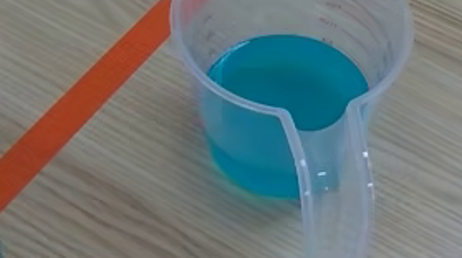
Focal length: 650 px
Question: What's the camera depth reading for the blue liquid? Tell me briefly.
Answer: 31.3 cm.

